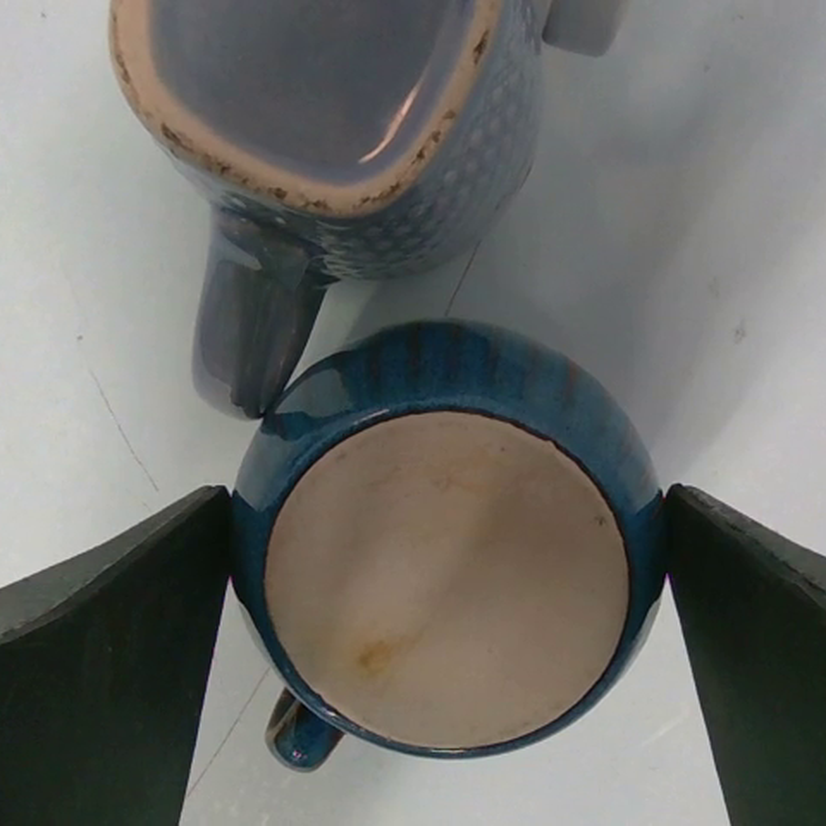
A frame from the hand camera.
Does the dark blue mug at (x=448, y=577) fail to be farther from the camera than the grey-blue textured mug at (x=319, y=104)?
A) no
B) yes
A
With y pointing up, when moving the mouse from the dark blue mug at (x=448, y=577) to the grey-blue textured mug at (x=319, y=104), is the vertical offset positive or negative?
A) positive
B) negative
A
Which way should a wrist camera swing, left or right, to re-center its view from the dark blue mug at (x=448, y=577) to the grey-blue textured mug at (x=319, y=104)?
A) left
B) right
A
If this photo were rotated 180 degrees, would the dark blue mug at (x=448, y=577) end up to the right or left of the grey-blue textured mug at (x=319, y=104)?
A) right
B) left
B
